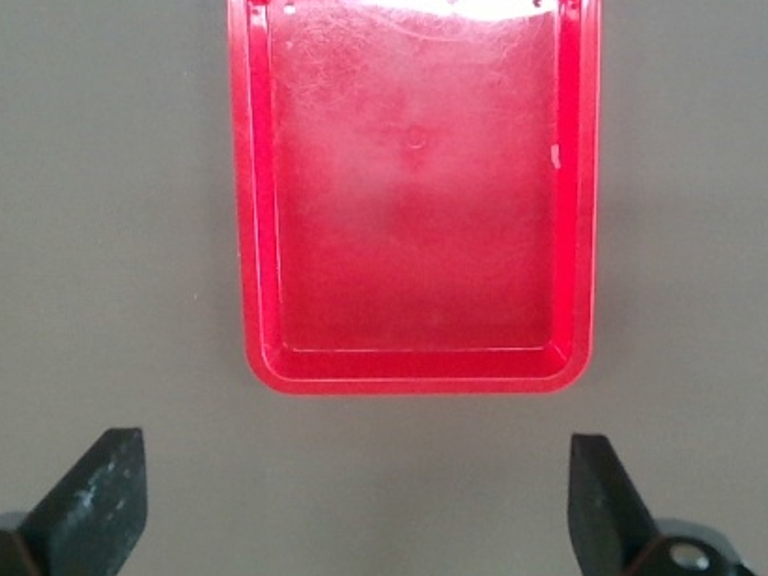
**In the left-right direction, how far is the red tray at pixel (245, 165) from the fingers? Round it. Answer in a sentence.**
The arm's lateral step to align the jaws with the red tray at pixel (245, 165) is 11 cm to the left.

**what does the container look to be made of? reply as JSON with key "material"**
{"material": "plastic"}

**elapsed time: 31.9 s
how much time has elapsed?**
31.9 s have elapsed.

**What's the depth of the red tray at pixel (245, 165) in this frame? Round it. Answer in a sentence.**
Along the camera's viewing axis, the red tray at pixel (245, 165) is 53 cm out.

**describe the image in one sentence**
An empty red rectangular tray sits on a plain grey surface, with two dark gripper fingers at the bottom corners of the view.

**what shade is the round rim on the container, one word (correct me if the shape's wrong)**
Rectangular

